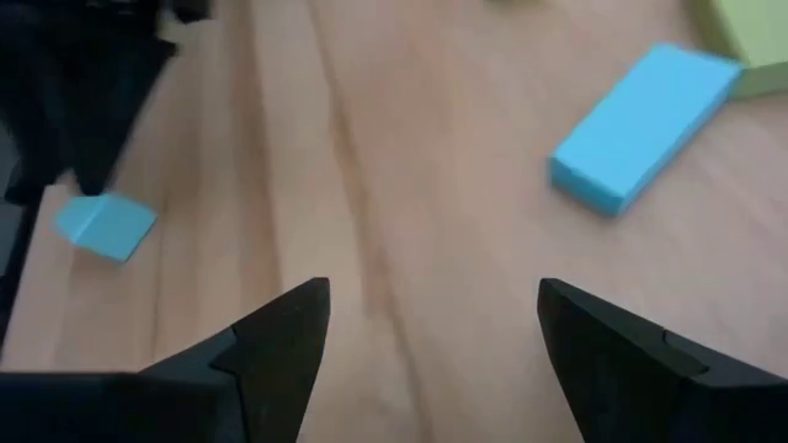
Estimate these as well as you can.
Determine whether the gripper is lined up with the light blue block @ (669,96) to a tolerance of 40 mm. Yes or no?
No.
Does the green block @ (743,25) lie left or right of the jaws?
For the green block @ (743,25), it's right.
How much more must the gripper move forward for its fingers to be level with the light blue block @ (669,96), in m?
About 0.045 m, forward only.
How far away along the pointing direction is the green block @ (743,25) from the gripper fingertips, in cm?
It's 5.6 cm.
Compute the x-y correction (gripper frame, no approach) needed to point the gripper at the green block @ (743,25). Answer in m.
Shift 0.108 m to the right and 0.071 m up.
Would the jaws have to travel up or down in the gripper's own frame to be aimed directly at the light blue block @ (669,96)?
It's up.
